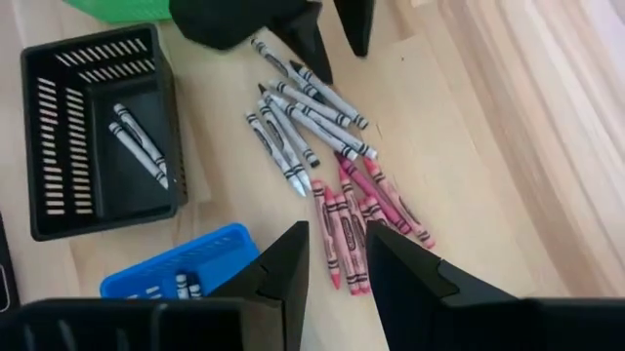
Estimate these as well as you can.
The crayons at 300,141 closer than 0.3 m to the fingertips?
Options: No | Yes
Yes

